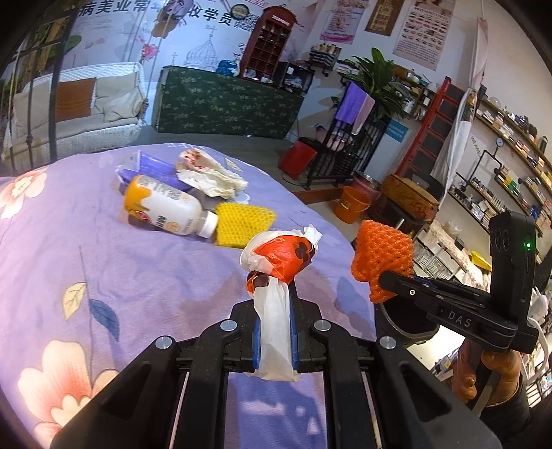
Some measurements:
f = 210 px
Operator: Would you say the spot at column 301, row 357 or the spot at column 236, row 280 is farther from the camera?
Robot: the spot at column 236, row 280
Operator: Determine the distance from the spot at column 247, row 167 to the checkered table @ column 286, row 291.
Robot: I don't see any checkered table in this image.
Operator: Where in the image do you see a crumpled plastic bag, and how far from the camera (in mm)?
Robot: column 279, row 257, 106 mm
